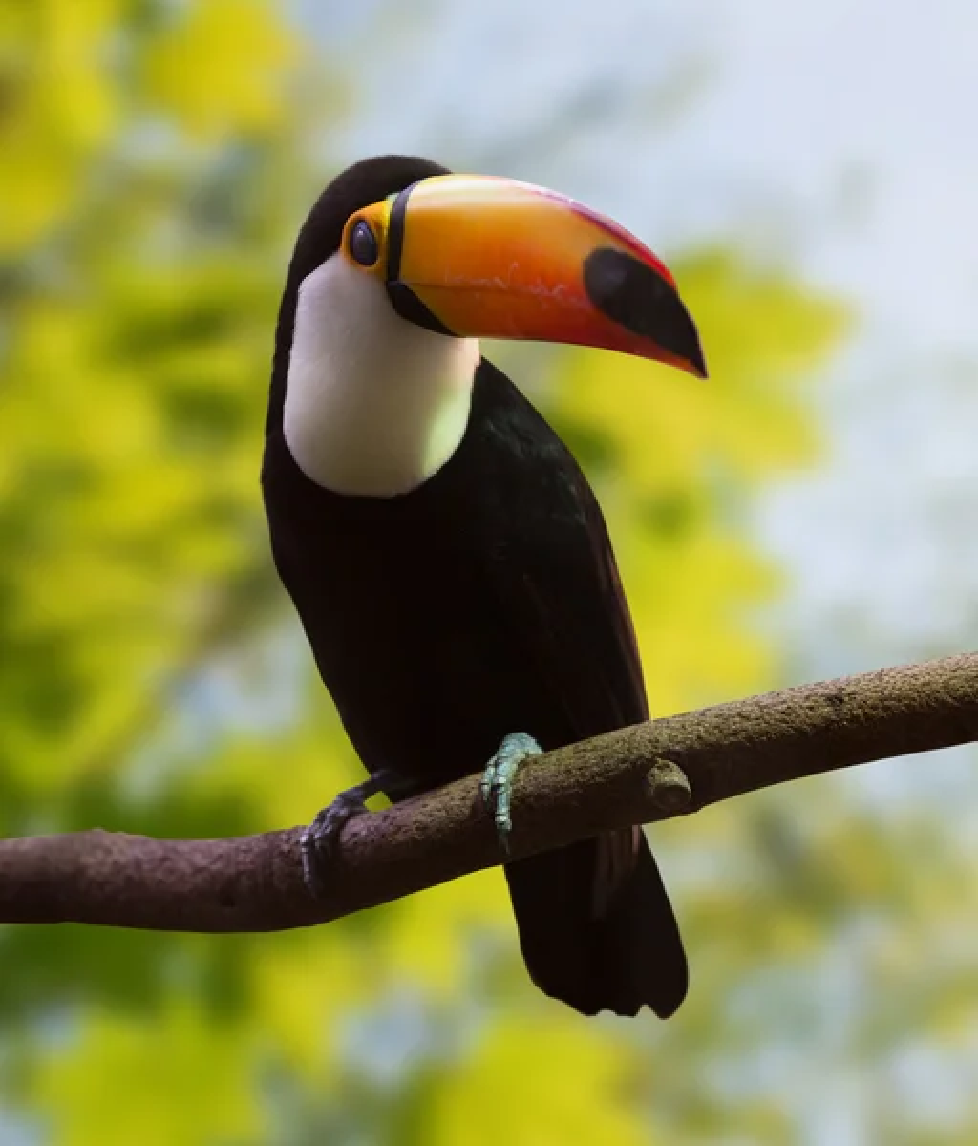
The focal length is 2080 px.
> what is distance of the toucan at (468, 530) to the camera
104 centimetres.
